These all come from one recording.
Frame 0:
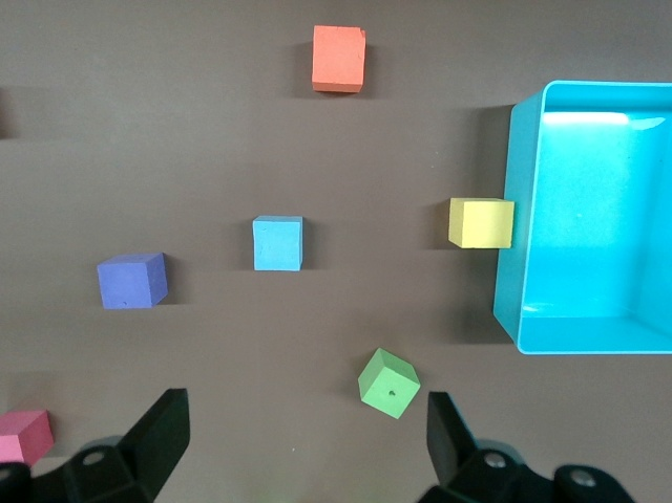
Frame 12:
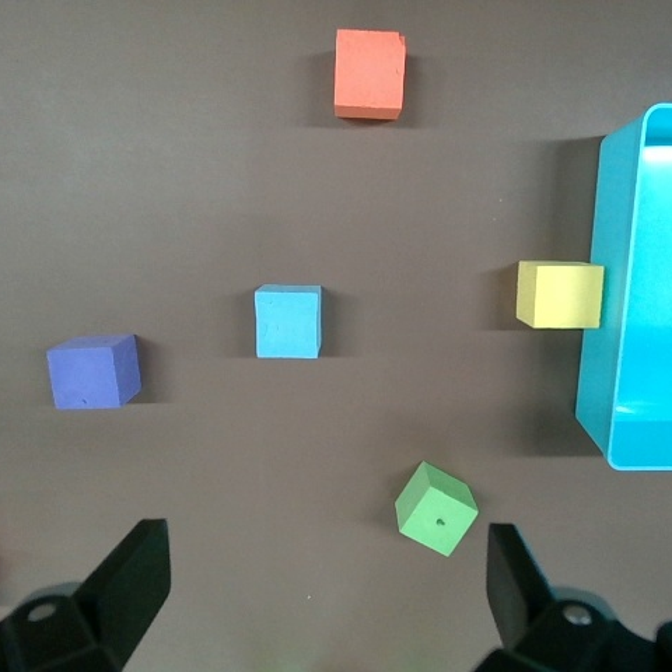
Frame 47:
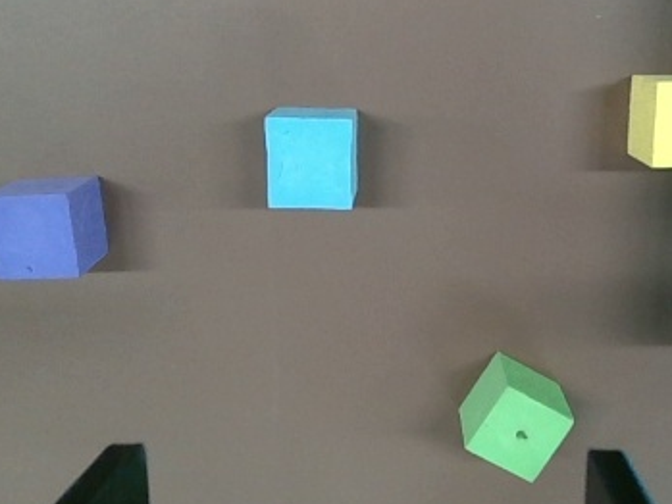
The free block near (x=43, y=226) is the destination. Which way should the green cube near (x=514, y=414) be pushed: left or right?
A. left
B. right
A.
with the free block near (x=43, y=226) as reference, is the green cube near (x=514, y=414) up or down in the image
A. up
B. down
B.
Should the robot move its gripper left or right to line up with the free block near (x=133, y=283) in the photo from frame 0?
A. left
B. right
A.
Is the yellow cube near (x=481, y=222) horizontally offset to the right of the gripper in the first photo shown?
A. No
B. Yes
B.
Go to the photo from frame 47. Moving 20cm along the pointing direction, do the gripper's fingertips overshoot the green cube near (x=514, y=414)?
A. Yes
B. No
B.
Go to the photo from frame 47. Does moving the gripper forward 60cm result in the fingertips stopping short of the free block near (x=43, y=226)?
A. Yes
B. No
B.
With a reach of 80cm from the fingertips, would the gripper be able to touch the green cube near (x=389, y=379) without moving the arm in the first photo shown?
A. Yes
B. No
A.
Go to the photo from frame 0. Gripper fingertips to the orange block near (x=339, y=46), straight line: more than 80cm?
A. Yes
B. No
B.
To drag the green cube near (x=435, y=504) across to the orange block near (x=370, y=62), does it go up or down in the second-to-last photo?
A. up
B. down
A.
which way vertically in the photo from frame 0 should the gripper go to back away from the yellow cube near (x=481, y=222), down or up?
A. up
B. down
B.
